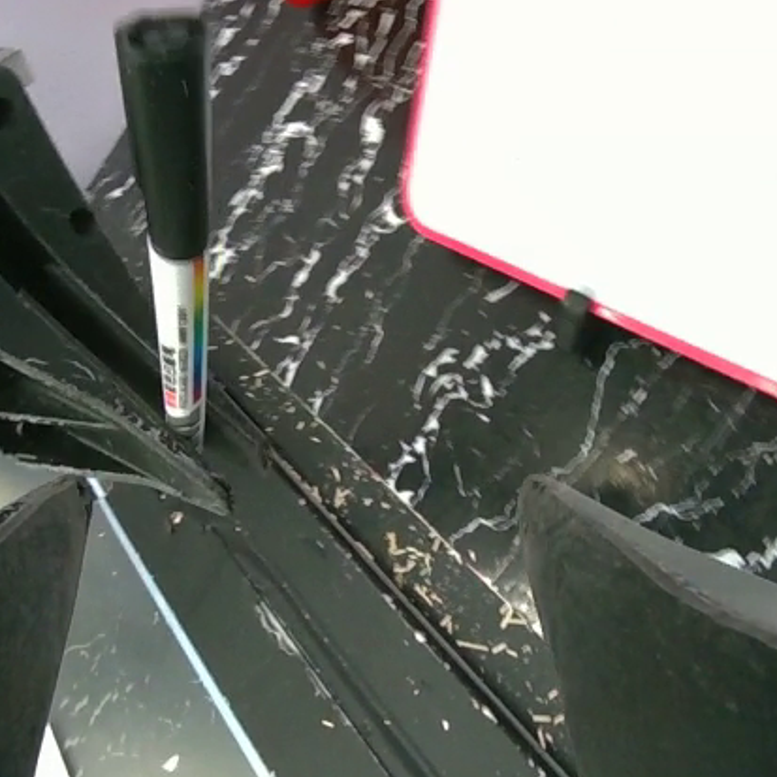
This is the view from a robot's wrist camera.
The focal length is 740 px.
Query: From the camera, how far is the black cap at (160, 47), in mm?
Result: Roughly 92 mm.
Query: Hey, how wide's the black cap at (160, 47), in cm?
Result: Close to 1.1 cm.
